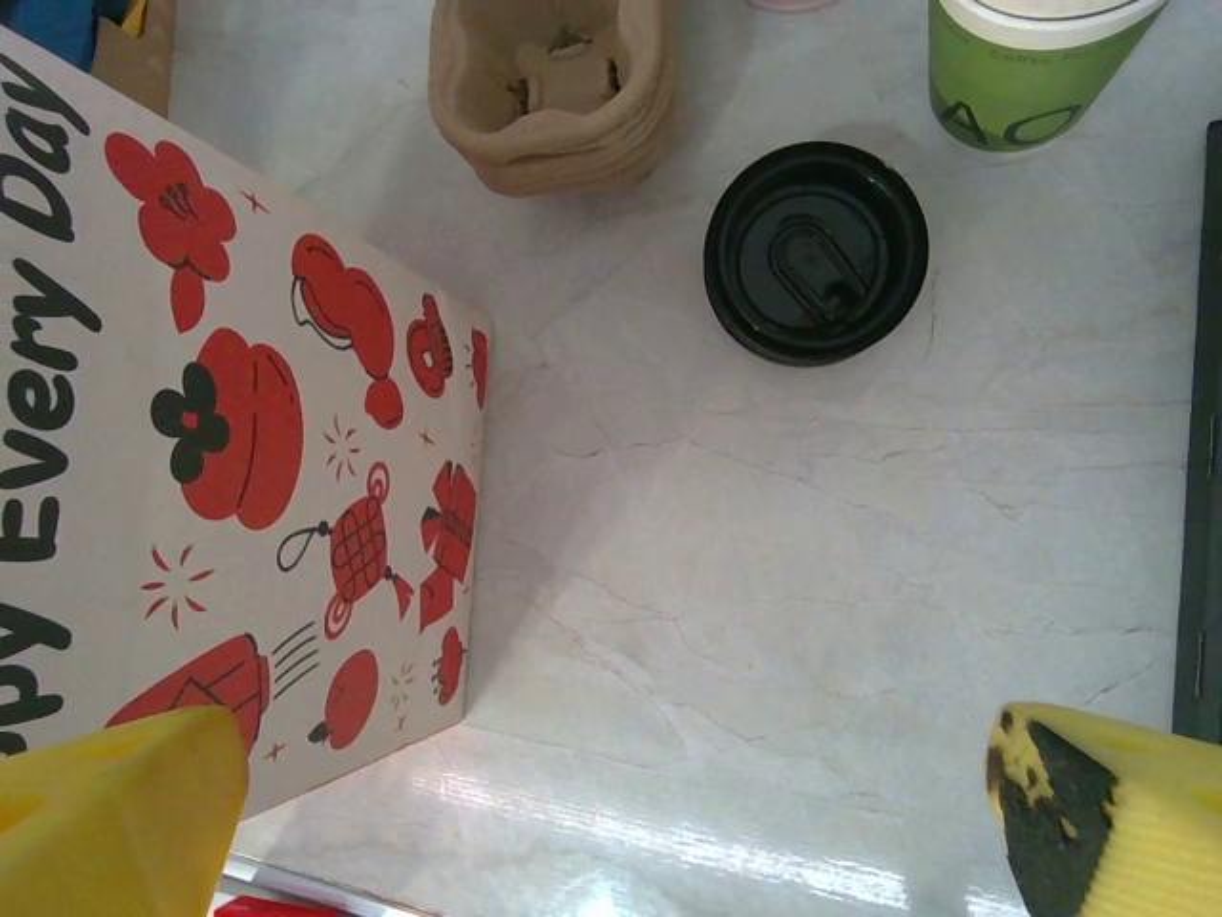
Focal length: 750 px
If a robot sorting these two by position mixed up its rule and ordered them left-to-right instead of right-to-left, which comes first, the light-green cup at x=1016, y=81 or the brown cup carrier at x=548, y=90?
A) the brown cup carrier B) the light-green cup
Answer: A
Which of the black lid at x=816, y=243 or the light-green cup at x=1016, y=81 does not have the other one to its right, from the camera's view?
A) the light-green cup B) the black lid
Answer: A
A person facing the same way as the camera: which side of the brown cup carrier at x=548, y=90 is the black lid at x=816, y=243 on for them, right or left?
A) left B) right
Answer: B
